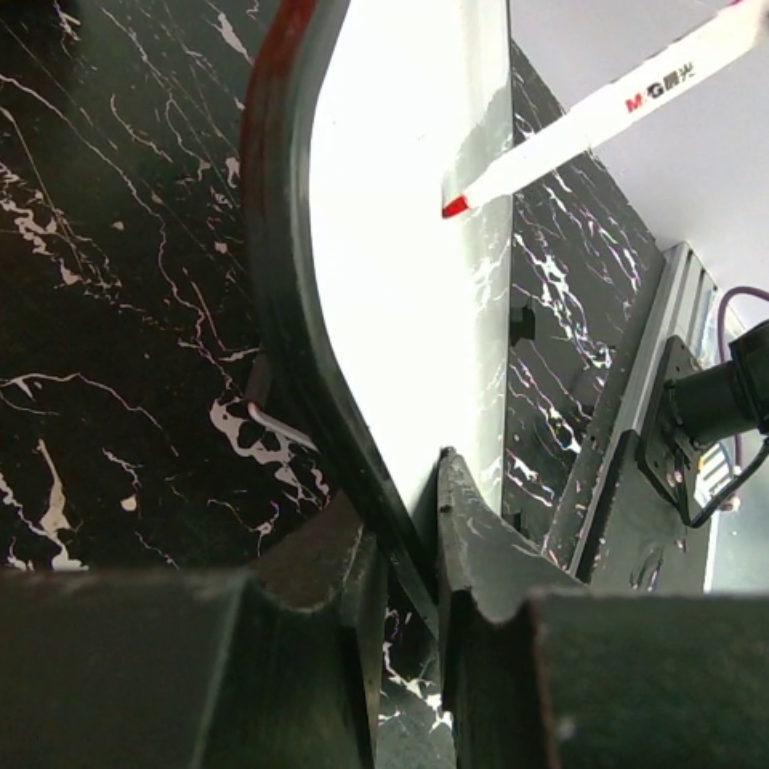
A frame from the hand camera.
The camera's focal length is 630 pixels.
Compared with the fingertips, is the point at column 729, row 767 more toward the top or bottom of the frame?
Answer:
bottom
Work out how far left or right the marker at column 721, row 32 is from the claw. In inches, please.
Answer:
right by 2.5
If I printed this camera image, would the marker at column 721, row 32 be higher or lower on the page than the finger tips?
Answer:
higher
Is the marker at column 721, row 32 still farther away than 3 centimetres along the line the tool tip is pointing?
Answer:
yep
